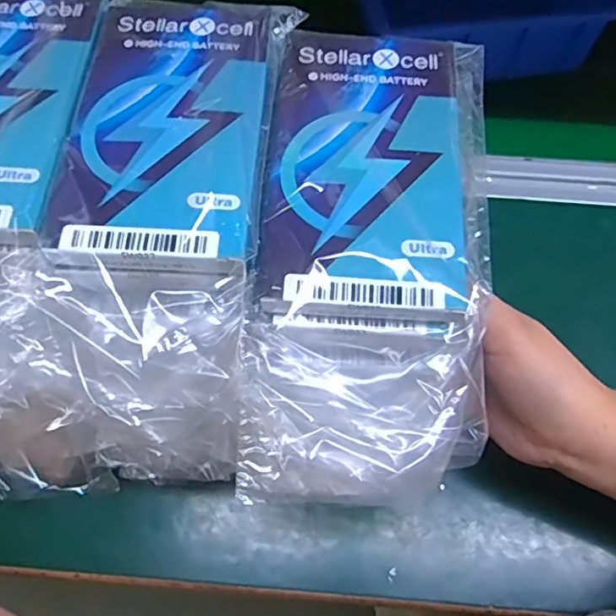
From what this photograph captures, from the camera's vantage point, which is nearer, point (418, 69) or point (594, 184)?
point (418, 69)

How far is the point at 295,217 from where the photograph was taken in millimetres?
223

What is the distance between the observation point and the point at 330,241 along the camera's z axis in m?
0.218

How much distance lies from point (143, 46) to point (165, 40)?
10 mm

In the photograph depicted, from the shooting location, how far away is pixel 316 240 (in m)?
0.219

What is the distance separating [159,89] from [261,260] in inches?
3.71

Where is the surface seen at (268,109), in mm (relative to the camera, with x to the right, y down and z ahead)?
(-17, -83, 241)

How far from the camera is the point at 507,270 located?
0.432 meters

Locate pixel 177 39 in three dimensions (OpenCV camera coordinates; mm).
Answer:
(-59, -121, 260)

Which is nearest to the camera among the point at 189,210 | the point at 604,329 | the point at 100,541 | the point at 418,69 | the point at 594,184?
the point at 189,210

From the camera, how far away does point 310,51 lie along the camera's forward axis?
0.842 feet

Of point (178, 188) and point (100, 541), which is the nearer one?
point (178, 188)

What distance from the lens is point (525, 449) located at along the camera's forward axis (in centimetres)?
29.2

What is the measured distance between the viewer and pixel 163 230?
217 millimetres

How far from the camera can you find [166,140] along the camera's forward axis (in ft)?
0.770

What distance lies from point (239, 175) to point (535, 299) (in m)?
0.283

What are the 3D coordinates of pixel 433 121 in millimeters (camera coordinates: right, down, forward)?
(53, -79, 242)

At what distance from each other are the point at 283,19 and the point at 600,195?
0.316 m

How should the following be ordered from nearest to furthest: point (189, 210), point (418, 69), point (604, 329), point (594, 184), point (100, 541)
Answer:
point (189, 210), point (418, 69), point (100, 541), point (604, 329), point (594, 184)

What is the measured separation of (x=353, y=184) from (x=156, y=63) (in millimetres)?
106

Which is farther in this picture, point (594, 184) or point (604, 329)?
point (594, 184)

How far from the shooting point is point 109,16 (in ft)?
0.874
